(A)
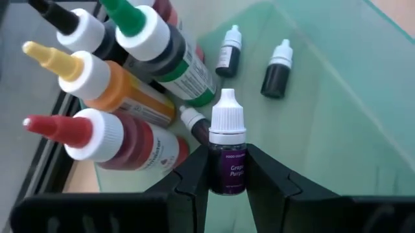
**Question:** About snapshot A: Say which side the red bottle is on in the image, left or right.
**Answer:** left

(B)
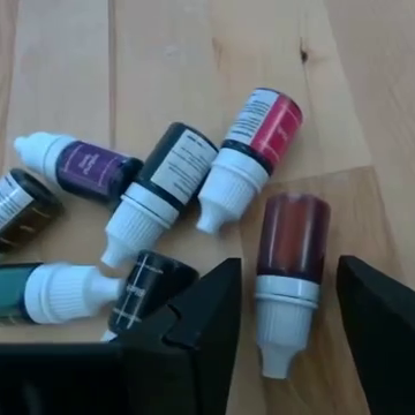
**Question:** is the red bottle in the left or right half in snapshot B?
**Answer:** right

